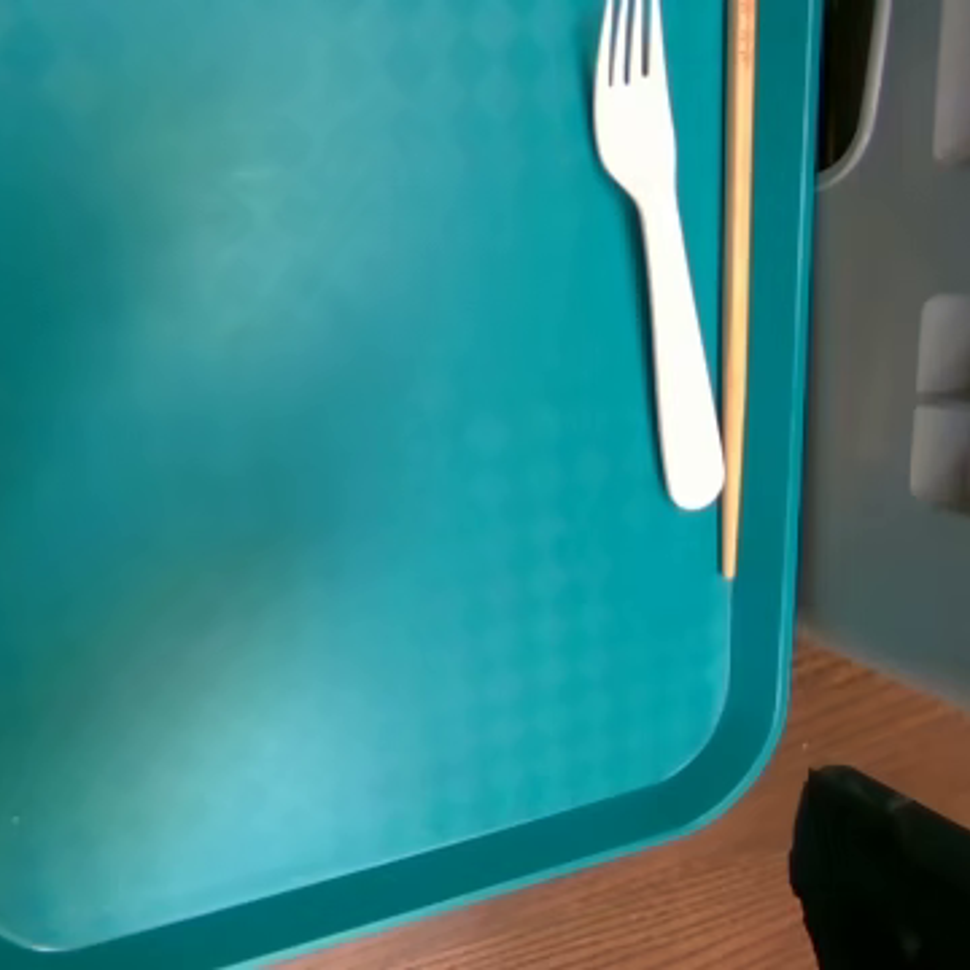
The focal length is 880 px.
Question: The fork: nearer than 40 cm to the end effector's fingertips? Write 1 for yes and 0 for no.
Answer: 1

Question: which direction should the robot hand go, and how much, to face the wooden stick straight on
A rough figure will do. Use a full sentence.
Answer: Depth aside, aligning with the wooden stick needs a move of 11 cm to the right and 6 cm up.

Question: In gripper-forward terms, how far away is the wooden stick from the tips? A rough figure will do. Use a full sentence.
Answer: The along-axis distance from the fingertips to the wooden stick works out to 22 cm.

